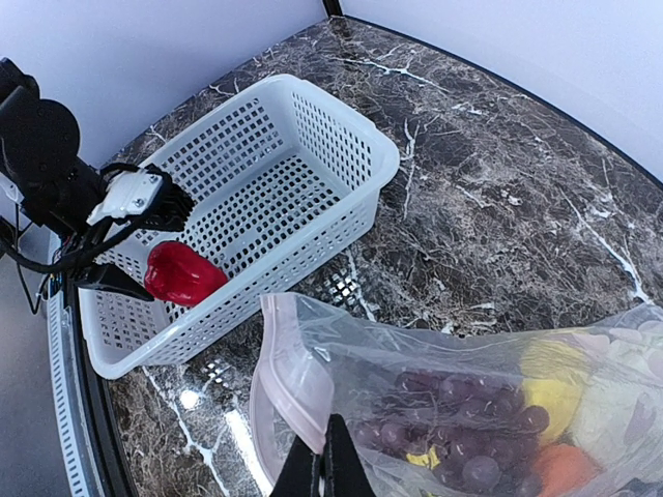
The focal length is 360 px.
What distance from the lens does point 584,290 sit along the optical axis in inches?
10.82

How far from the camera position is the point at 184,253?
1.185ft

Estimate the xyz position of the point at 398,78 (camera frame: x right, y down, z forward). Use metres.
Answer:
(0.123, -0.275, 0.517)

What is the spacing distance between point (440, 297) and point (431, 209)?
0.341 ft

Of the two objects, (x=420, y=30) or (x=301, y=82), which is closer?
(x=301, y=82)

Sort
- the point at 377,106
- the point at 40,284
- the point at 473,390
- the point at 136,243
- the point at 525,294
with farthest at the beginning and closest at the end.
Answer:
the point at 40,284 > the point at 377,106 > the point at 136,243 > the point at 525,294 > the point at 473,390

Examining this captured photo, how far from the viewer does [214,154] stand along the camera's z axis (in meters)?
0.451

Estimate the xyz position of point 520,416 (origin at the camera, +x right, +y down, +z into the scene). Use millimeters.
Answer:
(154, 130, 225)

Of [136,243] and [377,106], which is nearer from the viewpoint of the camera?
[136,243]

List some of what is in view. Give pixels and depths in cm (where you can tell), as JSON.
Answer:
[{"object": "clear zip-top bag", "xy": [466, 352]}, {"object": "orange tomato", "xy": [554, 468], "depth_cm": 19.5}]

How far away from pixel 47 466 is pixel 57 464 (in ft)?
0.101

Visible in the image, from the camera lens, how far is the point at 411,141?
1.430ft

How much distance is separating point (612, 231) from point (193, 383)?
0.483 m

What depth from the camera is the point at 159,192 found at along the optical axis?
0.249m

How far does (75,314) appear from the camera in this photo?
18.41 inches

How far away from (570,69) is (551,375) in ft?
1.273

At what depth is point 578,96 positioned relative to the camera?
36.5 centimetres

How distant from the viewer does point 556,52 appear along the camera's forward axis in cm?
35.2
